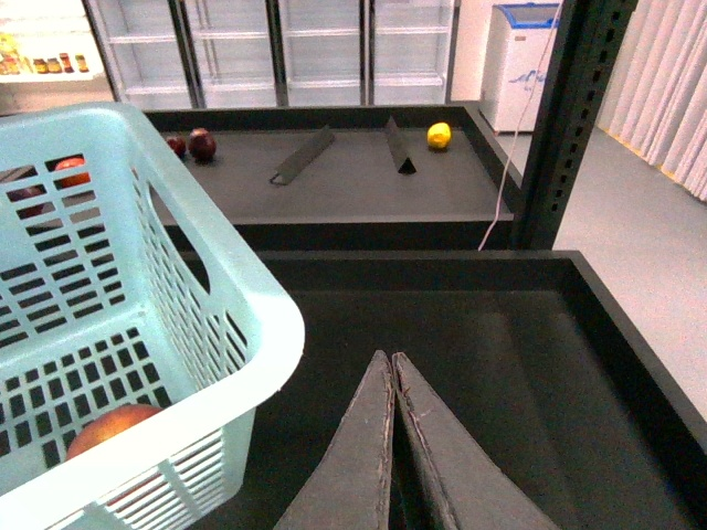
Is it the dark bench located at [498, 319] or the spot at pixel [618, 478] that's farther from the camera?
dark bench located at [498, 319]
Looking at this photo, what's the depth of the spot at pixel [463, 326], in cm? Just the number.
69.6
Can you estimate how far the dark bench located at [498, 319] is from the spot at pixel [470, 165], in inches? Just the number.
23.1
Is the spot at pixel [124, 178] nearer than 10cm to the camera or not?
nope
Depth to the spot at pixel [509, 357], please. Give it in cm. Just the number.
64.5
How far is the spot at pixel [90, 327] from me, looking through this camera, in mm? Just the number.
395
